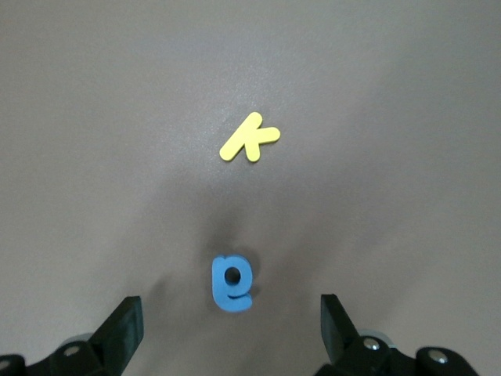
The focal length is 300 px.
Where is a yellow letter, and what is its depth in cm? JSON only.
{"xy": [249, 140], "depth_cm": 18.3}
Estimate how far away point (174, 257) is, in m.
0.186
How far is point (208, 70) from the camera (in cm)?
18.4
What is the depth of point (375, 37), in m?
0.186
